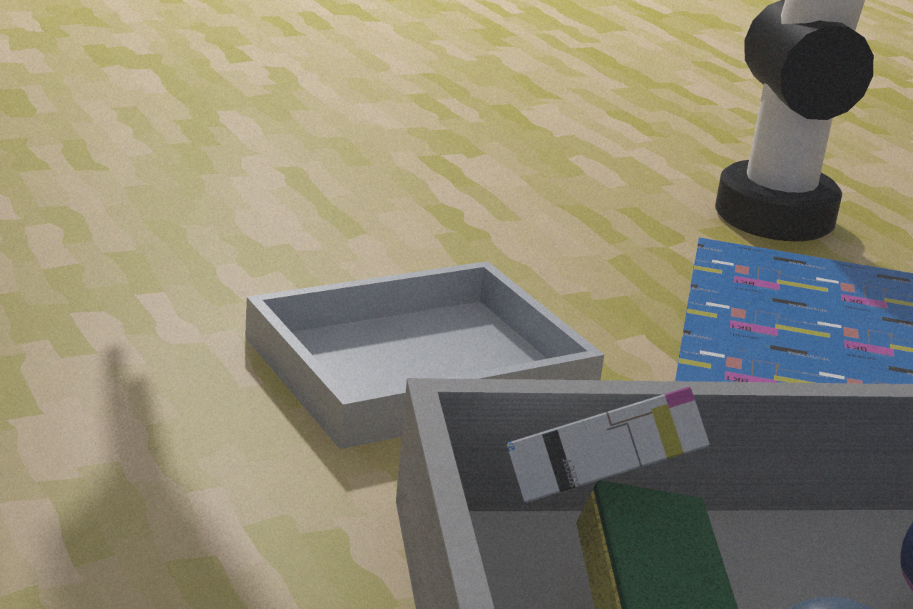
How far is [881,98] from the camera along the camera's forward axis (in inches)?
60.34

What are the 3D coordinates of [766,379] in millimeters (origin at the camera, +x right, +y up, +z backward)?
(190, -46, -895)

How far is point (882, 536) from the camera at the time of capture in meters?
0.781

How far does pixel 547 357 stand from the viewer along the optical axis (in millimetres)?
928

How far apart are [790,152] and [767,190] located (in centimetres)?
3.5

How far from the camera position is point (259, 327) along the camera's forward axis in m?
0.896

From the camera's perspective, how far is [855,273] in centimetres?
105.7

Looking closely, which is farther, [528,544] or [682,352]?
[682,352]

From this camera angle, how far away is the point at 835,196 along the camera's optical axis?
115.6cm

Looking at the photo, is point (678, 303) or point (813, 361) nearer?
point (813, 361)

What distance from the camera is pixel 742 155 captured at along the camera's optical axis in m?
1.326

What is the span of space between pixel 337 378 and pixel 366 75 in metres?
0.620

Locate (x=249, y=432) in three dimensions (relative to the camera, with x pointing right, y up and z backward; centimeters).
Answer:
(-11.7, -7.2, -82.1)

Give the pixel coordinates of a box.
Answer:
(608, 444)

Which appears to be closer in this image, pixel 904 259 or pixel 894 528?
pixel 894 528

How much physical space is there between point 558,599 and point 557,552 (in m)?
0.039

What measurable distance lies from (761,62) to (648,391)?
0.465 m

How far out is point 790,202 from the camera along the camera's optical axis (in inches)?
44.73
